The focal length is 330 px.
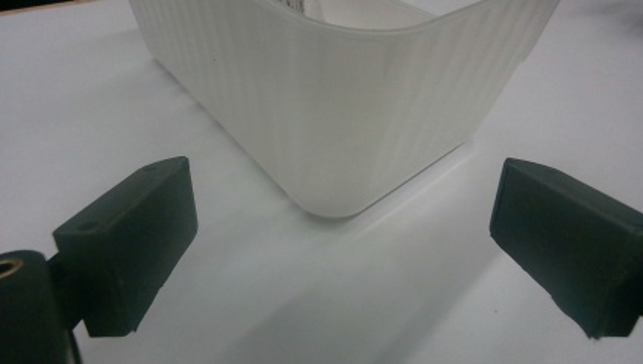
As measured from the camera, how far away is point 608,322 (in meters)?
0.065

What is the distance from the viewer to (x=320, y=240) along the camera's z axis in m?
0.145

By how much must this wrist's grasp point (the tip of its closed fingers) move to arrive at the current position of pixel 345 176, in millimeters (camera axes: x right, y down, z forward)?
(-1, -4, 14)

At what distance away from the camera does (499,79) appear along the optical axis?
15.6cm

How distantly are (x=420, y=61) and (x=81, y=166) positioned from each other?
0.564 ft

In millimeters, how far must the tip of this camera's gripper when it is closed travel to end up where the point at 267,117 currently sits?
44

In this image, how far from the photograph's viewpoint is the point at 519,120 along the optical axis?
0.722 feet

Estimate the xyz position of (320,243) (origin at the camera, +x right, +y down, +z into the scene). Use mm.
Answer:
(0, 27, 144)

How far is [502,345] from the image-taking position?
0.386 ft

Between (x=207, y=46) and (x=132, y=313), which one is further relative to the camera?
(x=207, y=46)

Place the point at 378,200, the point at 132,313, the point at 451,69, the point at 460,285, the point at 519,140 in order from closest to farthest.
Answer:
1. the point at 132,313
2. the point at 451,69
3. the point at 460,285
4. the point at 378,200
5. the point at 519,140

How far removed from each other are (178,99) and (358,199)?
0.146 m

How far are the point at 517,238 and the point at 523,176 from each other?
0.054 feet

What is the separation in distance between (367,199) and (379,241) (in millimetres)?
20

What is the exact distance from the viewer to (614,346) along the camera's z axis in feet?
0.394

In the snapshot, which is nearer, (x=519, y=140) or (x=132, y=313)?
(x=132, y=313)

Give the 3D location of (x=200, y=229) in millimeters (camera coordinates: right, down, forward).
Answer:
(-54, 21, 146)

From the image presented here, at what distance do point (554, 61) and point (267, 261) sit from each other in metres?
0.309

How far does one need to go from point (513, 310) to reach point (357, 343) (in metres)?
0.064

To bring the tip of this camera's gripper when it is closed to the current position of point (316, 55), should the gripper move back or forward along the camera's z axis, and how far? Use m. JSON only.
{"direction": "back", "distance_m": 0.025}

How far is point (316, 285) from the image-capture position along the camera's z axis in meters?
0.130

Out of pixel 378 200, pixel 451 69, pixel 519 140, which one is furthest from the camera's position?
pixel 519 140

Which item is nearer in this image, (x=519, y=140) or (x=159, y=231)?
(x=159, y=231)

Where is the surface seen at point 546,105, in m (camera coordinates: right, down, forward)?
(0.163, -0.056, 0.236)

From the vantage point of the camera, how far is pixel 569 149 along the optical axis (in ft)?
0.660

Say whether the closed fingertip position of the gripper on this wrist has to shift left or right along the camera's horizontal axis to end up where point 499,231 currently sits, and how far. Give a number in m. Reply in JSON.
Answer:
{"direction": "right", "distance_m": 0.040}

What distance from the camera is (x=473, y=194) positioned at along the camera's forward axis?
0.170 metres
